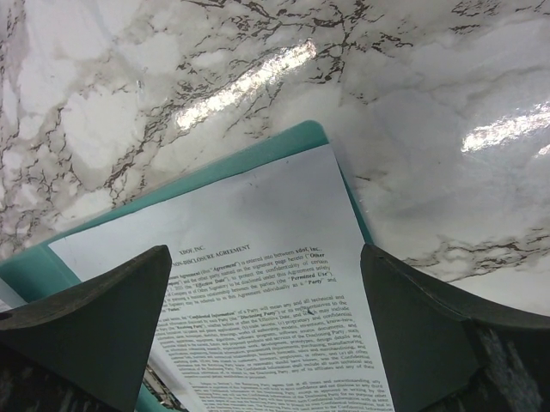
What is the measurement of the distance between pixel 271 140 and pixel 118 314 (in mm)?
101

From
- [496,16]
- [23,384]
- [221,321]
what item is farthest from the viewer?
[221,321]

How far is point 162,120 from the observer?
0.18 m

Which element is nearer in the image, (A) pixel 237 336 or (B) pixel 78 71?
(B) pixel 78 71

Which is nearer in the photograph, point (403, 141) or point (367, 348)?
point (403, 141)

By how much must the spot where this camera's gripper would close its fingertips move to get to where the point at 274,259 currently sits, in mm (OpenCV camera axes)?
(4, 10, 47)

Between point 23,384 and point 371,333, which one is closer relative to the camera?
point 23,384

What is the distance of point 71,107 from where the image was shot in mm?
194

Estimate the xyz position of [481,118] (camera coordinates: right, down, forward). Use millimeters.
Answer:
(80, -35, 130)

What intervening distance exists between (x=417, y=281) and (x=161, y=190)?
0.509ft

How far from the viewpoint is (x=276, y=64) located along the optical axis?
14.6cm

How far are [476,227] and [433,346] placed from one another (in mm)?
91

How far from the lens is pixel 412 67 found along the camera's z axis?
13.0 centimetres

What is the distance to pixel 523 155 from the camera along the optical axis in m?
0.13

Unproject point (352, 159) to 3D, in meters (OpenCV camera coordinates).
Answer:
(0.035, -0.022, 0.155)

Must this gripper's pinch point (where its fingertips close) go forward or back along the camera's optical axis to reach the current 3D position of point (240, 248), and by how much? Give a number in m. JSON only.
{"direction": "forward", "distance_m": 0.051}

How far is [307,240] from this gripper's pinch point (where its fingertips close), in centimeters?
4.1

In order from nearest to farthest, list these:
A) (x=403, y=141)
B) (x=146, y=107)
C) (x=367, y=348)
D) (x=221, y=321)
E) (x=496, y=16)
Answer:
(x=496, y=16) → (x=403, y=141) → (x=146, y=107) → (x=367, y=348) → (x=221, y=321)

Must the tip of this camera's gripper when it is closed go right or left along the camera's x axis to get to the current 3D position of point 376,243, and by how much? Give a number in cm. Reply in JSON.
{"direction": "right", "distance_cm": 5.6}

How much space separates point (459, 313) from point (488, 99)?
0.09 metres

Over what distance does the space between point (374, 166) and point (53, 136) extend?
0.639 feet

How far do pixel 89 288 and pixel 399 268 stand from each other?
94mm

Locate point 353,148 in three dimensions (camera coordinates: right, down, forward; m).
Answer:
(0.034, -0.027, 0.152)

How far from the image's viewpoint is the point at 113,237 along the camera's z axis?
229 millimetres

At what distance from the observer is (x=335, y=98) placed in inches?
5.70

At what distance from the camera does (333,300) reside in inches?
7.75

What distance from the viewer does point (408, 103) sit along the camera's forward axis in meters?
0.14
